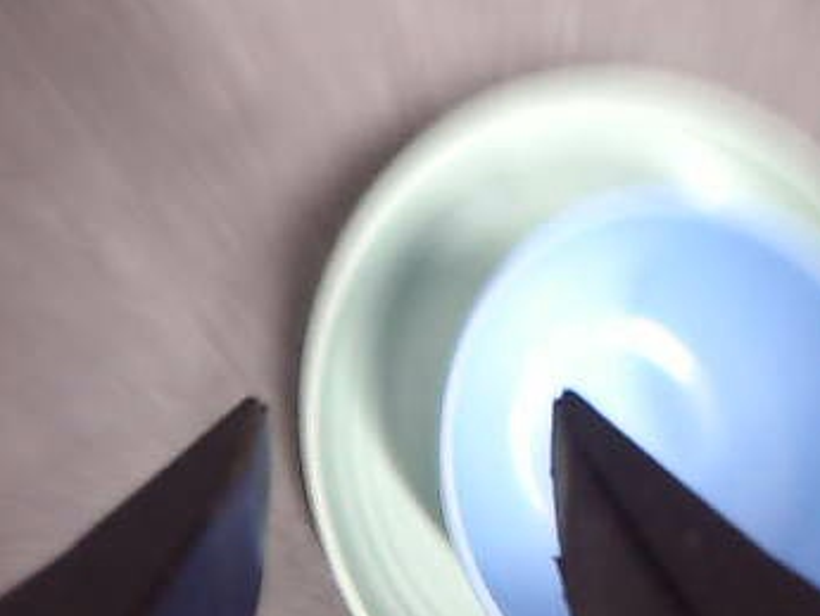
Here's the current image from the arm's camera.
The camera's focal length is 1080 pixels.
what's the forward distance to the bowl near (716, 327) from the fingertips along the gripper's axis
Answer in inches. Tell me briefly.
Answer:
Approximately 7.6 in.
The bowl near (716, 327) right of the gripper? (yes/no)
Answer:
Yes
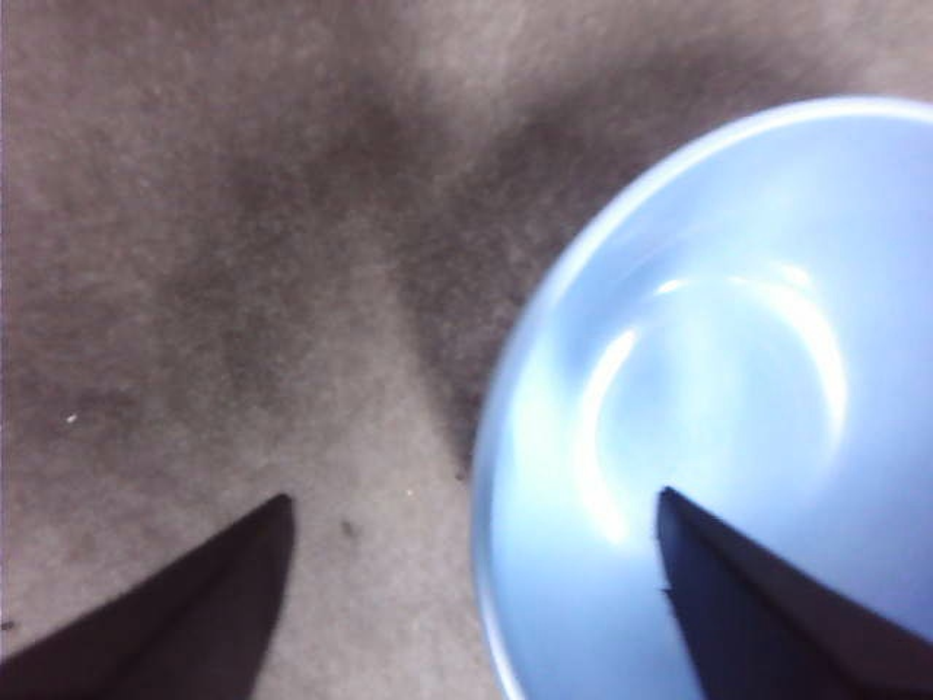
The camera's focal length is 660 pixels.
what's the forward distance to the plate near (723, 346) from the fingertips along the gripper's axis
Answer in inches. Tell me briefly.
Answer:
Approximately 1.7 in.
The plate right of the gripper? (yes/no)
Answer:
Yes
